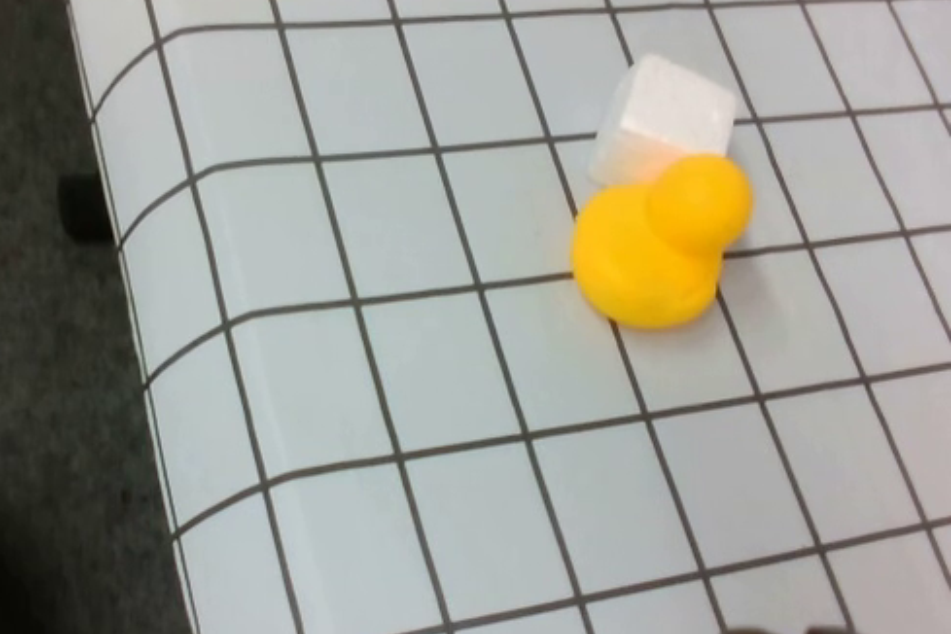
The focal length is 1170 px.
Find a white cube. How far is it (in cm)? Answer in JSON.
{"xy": [668, 113], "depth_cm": 37.0}
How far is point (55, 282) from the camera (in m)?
1.047
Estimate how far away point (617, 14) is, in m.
0.434
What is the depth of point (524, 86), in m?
0.413
